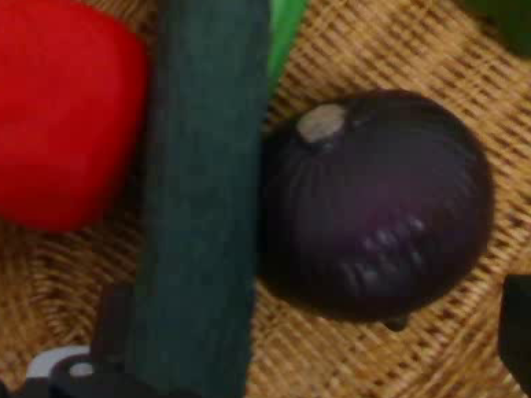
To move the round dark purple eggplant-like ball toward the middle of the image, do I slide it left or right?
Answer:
Left.
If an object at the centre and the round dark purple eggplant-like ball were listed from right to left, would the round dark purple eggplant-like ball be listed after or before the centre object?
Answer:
Before.
